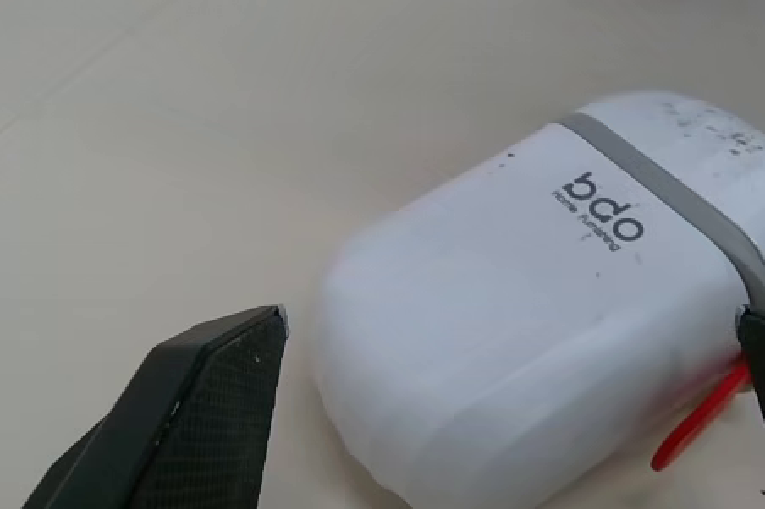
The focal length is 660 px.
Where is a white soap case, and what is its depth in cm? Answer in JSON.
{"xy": [530, 313], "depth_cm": 10.8}
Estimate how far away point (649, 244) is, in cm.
11.6
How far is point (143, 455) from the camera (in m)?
0.061
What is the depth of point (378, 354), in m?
0.107
